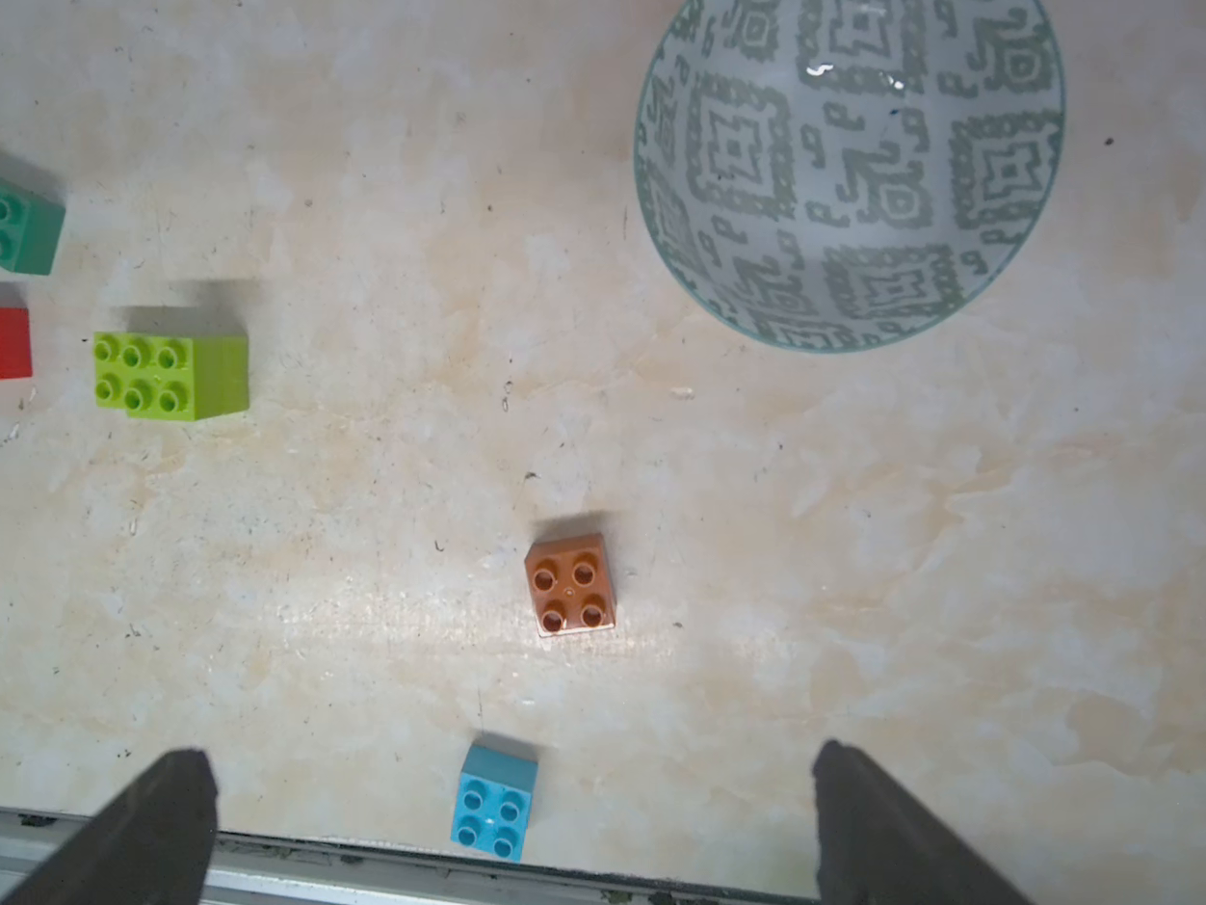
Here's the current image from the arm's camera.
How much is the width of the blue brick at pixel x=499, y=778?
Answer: 3.1 centimeters
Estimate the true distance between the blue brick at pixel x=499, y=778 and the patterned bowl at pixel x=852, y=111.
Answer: 27.5 centimeters
